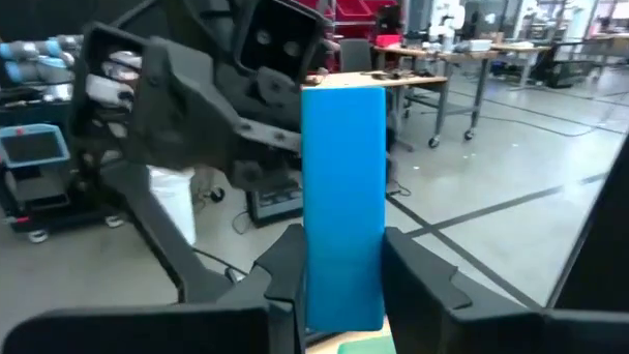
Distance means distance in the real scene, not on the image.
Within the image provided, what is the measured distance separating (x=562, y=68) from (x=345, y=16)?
4.123 metres

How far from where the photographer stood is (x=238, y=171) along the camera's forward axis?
19.7 cm

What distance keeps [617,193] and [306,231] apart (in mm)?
1519

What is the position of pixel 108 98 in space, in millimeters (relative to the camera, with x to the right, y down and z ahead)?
(-103, -39, 167)

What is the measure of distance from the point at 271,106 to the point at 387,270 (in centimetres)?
13.3

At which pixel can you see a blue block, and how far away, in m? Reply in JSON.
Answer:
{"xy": [343, 189], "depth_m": 0.093}

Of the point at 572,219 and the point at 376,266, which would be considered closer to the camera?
the point at 376,266

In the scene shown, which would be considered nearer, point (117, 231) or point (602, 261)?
point (602, 261)

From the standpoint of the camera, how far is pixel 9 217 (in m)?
2.098

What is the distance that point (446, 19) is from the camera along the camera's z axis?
3299 mm

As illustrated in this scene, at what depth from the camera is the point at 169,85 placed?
0.512 feet

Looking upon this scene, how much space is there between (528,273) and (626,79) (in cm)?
600.0

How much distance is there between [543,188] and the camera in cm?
280.6

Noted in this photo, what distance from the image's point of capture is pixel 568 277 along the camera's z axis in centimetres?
138.2

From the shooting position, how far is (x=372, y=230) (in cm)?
9.3

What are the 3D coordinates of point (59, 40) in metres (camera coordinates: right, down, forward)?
(-1.627, -0.867, 2.141)

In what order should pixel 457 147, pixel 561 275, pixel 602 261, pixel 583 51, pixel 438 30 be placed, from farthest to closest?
1. pixel 583 51
2. pixel 457 147
3. pixel 438 30
4. pixel 561 275
5. pixel 602 261

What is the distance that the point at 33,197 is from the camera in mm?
2161
